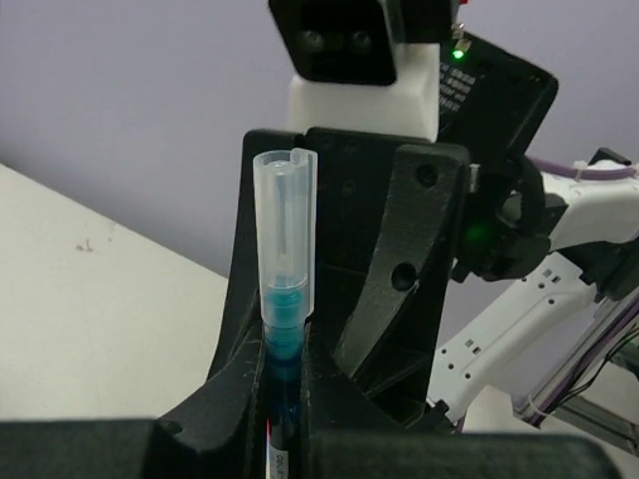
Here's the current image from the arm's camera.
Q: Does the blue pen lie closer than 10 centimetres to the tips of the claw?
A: yes
